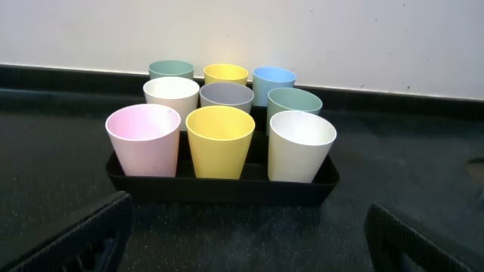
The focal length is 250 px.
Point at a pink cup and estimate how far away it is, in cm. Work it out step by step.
Position in the image: (144, 125)
Edge pixels: (141, 175), (143, 104)
Span in pixels = sqrt((143 - 141)^2 + (175 - 104)^2) = 71 px
Real span ≈ 7.9 cm
Depth = focal length * real span / span in pixels = 250 * 7.9 / 71 = 27.8 cm
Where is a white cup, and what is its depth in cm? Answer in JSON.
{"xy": [301, 133], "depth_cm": 31.0}
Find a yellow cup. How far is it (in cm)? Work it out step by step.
Position in the image: (221, 125)
Edge pixels: (220, 106), (220, 177)
Span in pixels = 177 - 106 = 71 px
Real span ≈ 8.5 cm
Depth = focal length * real span / span in pixels = 250 * 8.5 / 71 = 29.9 cm
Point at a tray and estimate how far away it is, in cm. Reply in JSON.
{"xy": [251, 190], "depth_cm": 26.5}
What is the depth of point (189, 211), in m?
0.271
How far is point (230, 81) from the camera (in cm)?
36.8
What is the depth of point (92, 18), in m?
0.431
